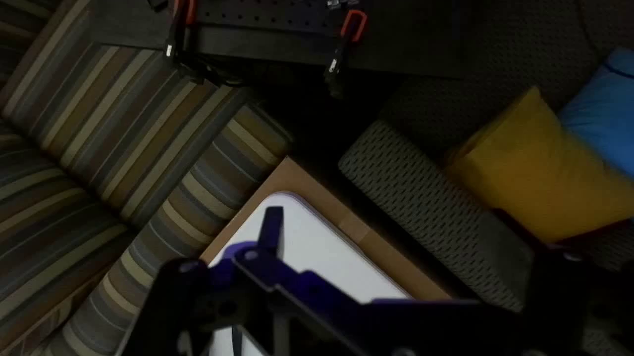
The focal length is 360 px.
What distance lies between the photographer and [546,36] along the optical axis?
67.7 cm

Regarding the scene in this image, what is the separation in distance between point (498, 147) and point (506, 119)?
49 millimetres

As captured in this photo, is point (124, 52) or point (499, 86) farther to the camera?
point (124, 52)

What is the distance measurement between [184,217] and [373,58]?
452 millimetres

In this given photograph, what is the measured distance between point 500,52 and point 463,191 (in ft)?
0.910

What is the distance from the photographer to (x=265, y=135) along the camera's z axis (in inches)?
26.43

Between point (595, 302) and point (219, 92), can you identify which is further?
point (219, 92)

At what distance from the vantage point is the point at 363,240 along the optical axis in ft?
2.072

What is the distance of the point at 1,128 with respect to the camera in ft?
2.755

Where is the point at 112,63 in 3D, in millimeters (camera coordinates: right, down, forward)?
(-471, -266, 831)

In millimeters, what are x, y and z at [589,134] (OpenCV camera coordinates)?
(462, -78, 621)

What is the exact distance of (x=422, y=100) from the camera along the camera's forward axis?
0.711 metres

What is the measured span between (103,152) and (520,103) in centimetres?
87.8

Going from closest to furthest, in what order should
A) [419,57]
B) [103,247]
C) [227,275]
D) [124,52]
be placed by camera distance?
[227,275], [419,57], [103,247], [124,52]

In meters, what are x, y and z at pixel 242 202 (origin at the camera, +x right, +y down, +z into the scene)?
(-0.147, 0.045, 0.699)

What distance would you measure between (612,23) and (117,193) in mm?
1068

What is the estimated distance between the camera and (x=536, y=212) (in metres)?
0.658

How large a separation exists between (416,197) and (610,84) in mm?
377

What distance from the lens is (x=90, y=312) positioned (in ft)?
2.265

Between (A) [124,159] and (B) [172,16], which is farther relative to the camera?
(A) [124,159]

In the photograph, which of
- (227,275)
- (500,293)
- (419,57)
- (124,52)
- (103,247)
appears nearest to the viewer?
(227,275)

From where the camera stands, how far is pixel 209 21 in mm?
600

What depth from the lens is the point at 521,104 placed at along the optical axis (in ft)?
2.026
